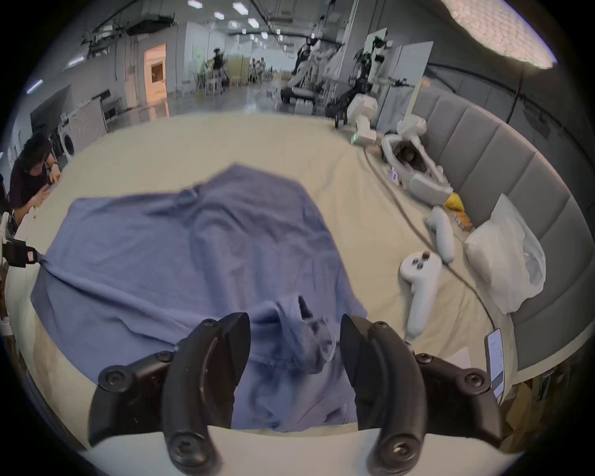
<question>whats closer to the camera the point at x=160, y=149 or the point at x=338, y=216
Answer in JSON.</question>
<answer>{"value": "point at x=338, y=216"}</answer>
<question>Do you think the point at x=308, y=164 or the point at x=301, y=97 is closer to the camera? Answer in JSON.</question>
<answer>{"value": "point at x=308, y=164"}</answer>
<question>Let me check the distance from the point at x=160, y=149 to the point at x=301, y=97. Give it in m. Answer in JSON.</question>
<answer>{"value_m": 3.423}</answer>
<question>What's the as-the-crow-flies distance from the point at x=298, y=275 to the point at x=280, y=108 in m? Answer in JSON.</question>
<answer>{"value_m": 3.470}</answer>
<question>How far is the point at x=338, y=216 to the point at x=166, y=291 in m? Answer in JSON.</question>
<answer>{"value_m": 0.278}</answer>
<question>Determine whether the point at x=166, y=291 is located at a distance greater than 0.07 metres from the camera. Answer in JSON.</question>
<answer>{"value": true}</answer>
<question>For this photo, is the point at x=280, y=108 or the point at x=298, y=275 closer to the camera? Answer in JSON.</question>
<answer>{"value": "point at x=298, y=275"}</answer>
